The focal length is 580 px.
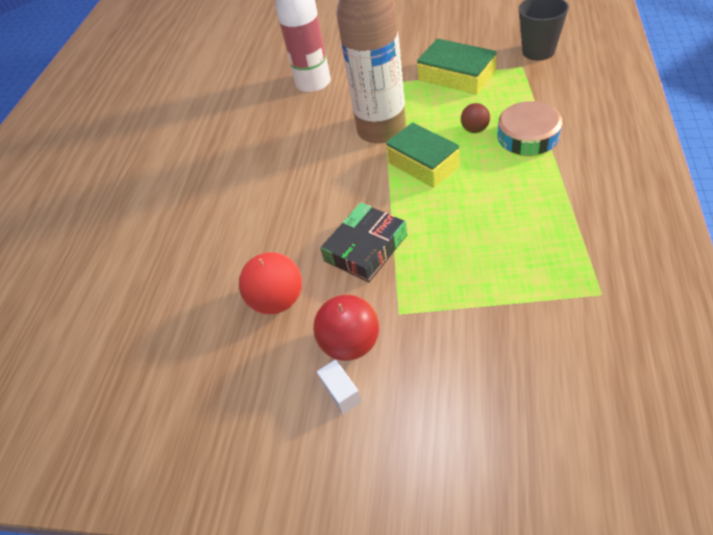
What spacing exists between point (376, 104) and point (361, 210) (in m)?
0.168

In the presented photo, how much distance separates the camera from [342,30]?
2.411 ft

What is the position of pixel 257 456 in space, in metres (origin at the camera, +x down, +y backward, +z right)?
(0.189, -0.580, -0.098)

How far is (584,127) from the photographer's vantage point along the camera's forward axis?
2.668 feet

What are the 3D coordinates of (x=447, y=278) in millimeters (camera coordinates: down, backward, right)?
(14, -682, 108)

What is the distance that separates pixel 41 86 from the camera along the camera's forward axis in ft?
3.588

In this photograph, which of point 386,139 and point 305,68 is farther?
point 305,68

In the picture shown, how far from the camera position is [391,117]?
82.3 cm

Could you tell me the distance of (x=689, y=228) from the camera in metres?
0.678

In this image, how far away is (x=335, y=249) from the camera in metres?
0.698

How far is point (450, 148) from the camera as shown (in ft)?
2.512

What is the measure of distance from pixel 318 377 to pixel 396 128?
0.400 m

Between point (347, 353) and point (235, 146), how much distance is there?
446 mm

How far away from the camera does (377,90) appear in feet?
2.570

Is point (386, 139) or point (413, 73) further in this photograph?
point (413, 73)

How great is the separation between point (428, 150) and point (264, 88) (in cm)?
36.6

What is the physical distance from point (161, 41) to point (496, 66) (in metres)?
0.653

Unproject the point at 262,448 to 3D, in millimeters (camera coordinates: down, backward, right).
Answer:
(183, -584, -95)

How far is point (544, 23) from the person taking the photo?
867 millimetres

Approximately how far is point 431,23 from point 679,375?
2.456ft
